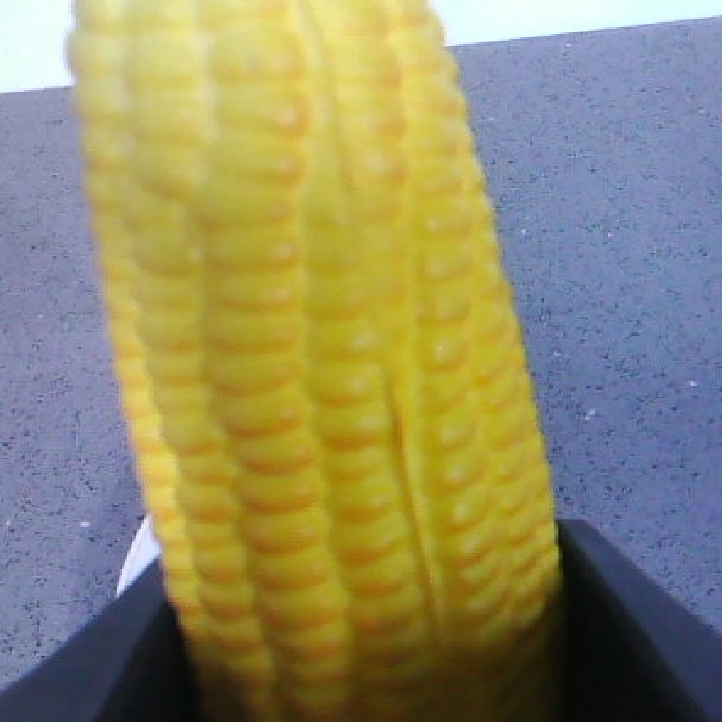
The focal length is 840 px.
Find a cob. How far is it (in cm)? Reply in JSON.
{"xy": [321, 360], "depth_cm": 8.3}
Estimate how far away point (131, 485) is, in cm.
42.5
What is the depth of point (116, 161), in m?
0.081
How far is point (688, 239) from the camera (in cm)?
45.7
